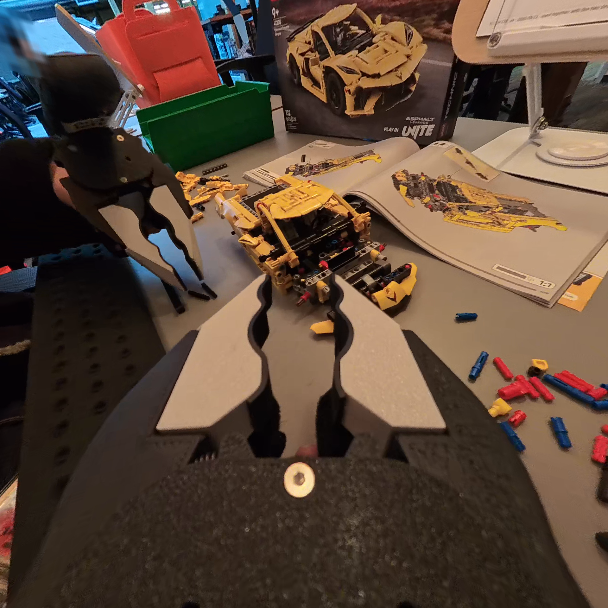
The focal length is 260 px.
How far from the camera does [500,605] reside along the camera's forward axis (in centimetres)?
3.6

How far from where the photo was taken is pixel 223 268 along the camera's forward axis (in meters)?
0.315

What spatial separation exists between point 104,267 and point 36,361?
140 mm

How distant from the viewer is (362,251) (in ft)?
0.829

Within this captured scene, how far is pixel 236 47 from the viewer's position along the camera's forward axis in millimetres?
3284

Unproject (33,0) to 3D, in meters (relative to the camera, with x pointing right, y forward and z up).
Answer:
(-3.795, 3.578, 4.257)

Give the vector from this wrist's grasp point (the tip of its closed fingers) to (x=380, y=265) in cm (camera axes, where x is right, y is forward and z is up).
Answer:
(7.1, 7.9, 2.0)

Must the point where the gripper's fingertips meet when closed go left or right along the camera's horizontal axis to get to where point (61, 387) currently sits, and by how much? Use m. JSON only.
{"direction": "left", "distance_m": 0.192}

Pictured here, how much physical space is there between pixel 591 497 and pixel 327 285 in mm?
202

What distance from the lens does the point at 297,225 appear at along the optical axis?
27.6 cm

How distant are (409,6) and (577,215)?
0.367 meters

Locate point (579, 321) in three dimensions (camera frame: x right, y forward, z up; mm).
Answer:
(210, 194, -14)

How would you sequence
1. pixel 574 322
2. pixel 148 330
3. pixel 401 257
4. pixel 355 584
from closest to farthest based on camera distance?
pixel 355 584, pixel 574 322, pixel 148 330, pixel 401 257

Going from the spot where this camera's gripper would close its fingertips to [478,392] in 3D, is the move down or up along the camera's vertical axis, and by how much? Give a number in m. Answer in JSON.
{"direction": "down", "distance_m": 0.075}

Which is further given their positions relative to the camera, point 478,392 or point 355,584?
point 478,392

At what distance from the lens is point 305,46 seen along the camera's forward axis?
0.493 metres

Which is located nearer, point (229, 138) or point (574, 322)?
point (574, 322)

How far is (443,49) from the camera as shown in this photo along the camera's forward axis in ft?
1.190

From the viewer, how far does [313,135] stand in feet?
1.969

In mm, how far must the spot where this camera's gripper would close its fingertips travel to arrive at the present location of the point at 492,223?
258

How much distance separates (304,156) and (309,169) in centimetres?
6.9

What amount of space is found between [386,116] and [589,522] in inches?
22.21

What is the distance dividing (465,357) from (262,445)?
0.161m

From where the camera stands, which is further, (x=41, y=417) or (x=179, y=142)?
(x=179, y=142)

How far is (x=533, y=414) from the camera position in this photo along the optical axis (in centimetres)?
16.0

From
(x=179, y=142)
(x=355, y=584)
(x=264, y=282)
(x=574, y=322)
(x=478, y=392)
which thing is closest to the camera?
(x=355, y=584)

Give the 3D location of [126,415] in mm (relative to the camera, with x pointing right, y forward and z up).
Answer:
(-46, 65, -29)
